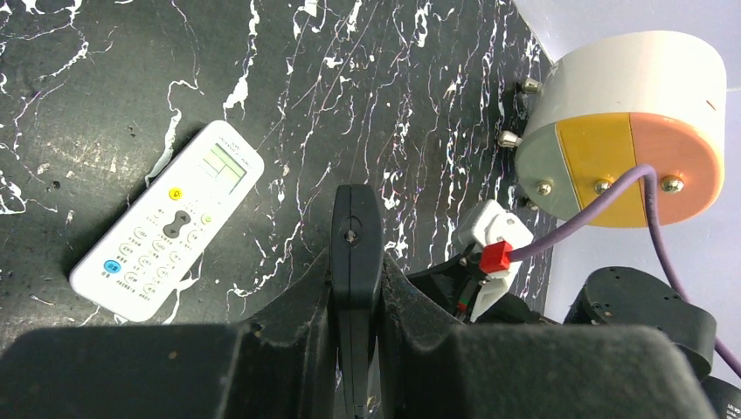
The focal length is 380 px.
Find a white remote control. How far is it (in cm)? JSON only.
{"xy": [127, 274], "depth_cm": 21.1}
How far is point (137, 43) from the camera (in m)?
0.229
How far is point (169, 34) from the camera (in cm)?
24.2
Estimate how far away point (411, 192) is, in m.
0.429
